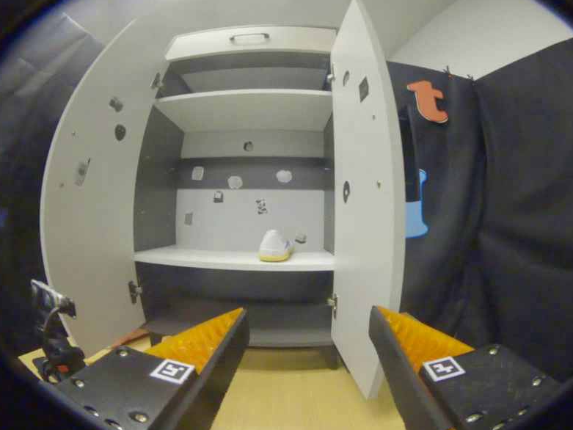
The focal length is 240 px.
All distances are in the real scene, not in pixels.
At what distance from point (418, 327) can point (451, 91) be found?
133.3 centimetres

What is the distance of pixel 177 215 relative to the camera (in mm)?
740

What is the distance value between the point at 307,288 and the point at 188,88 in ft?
2.89

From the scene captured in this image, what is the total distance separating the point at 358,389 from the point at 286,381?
6.31 inches

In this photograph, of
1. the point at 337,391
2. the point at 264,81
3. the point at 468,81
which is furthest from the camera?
the point at 468,81

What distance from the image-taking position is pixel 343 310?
37.2 cm

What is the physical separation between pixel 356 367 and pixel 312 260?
0.932 feet

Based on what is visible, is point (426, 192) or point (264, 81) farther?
point (426, 192)

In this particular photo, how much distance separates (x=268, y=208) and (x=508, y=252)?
1.02 metres

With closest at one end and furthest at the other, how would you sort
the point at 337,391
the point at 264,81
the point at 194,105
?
the point at 337,391, the point at 194,105, the point at 264,81

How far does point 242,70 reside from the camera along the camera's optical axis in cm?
59.4

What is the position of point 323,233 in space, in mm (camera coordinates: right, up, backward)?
(120, -70, -764)

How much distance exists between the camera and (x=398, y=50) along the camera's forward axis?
171.8 centimetres

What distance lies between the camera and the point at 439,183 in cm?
84.1

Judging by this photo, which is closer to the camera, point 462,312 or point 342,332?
point 342,332

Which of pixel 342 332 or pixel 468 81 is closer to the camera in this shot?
pixel 342 332

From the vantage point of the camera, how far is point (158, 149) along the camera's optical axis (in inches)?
22.76

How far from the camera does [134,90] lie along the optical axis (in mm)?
366

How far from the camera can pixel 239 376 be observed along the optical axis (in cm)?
41.5

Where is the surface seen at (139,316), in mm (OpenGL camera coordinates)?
(-342, -259, -412)

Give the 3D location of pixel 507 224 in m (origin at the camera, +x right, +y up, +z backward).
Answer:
(0.933, -0.046, -0.668)

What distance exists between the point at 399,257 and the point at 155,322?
555 millimetres

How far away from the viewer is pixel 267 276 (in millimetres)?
720
